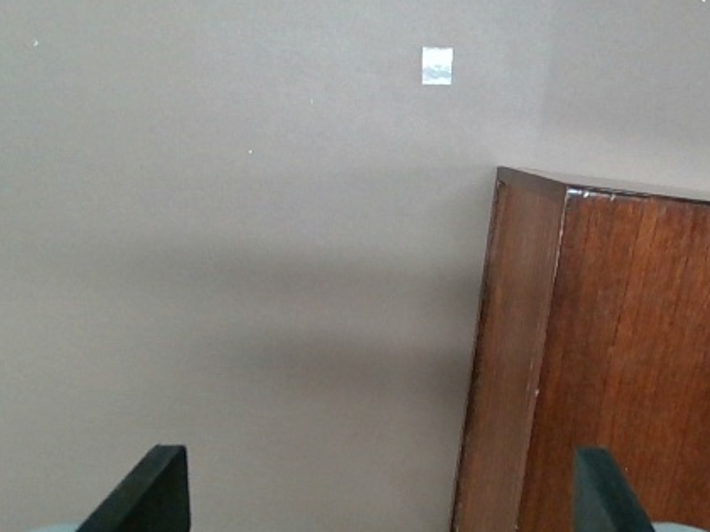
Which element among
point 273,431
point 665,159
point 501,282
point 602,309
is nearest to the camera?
point 602,309

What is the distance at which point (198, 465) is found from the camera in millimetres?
585

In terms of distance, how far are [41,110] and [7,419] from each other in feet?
0.84

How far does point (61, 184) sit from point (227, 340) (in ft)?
0.59

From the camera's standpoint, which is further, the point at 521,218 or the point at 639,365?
the point at 521,218

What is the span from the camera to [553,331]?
1.119 ft

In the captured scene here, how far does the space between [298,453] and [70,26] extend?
0.39 meters

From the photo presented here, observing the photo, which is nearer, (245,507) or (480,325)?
(480,325)

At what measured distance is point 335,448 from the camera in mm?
579

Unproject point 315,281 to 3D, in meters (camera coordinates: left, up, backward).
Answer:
(0.031, -0.012, -0.552)

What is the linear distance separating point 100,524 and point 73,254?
1.529 ft

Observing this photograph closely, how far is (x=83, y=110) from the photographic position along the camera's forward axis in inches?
20.84

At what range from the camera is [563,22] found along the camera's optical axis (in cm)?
50.5

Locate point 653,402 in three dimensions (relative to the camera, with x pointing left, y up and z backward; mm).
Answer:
(-164, -75, -348)

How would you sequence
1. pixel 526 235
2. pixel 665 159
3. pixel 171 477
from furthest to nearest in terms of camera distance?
pixel 665 159 → pixel 526 235 → pixel 171 477

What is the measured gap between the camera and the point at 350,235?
0.54 m

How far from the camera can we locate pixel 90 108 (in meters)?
0.53

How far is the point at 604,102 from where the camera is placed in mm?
518

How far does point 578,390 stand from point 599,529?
0.771 feet

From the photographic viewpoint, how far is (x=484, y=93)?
51.8cm

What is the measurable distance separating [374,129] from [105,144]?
0.699 ft

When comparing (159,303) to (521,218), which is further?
(159,303)

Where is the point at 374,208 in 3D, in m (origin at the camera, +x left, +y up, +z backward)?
(-0.017, 0.048, -0.539)
